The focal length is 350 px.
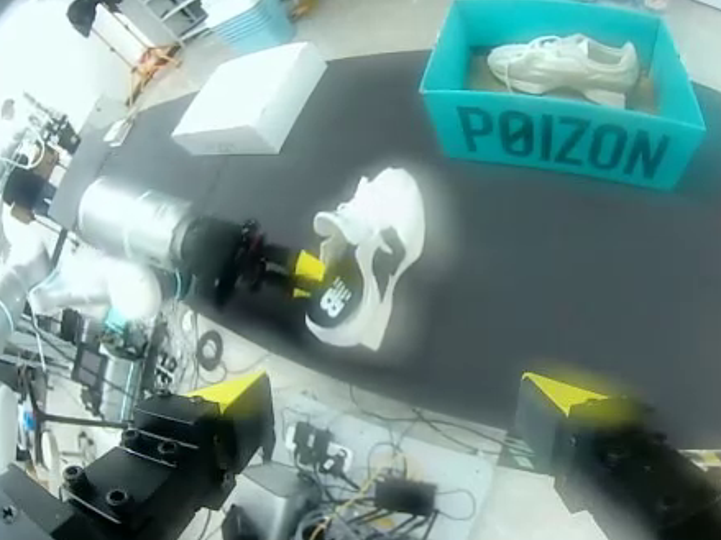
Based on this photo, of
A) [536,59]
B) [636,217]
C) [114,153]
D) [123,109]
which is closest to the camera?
[636,217]

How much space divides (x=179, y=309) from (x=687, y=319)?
217.4 centimetres

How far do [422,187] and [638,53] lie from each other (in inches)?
20.13

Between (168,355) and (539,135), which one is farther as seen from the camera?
(168,355)

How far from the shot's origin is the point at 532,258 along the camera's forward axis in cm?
44.7

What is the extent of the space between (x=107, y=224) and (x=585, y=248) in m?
0.673

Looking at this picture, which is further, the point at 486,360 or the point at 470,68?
the point at 470,68

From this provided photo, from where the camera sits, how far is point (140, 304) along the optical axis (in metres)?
0.416

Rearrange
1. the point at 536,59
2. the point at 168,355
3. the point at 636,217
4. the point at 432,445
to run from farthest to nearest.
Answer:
the point at 168,355 > the point at 432,445 > the point at 536,59 > the point at 636,217

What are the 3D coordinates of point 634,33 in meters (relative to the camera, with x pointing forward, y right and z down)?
(0.358, 0.475, -0.422)

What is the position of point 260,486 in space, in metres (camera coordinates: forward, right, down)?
(0.969, -0.355, 0.726)

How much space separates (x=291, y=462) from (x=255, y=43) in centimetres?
293.8

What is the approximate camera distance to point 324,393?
1.268 meters

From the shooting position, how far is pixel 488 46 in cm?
56.4

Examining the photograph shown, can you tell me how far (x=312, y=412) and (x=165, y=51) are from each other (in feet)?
17.401

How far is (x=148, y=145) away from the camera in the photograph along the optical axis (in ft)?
3.716

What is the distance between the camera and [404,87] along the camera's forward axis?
0.654 metres

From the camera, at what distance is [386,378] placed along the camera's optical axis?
1.593 ft

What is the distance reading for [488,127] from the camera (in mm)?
442

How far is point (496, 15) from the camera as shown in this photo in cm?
48.1

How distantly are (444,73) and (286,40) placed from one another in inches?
102.72

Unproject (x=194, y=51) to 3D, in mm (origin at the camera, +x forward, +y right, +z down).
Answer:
(3512, -2275, -2789)
